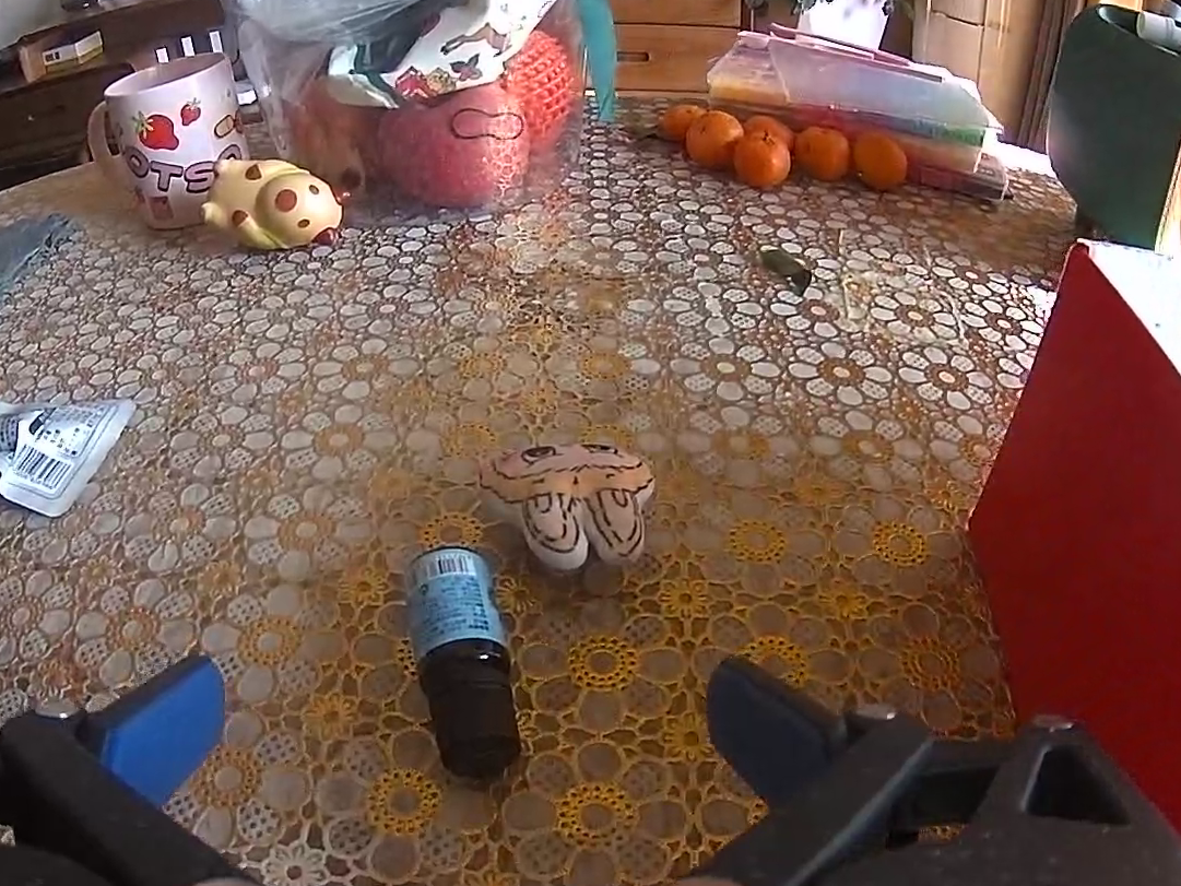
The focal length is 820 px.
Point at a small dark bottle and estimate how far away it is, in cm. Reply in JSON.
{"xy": [453, 619], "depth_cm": 20.9}
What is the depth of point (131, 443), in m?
0.318
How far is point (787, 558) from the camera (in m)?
0.241
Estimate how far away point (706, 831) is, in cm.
18.2
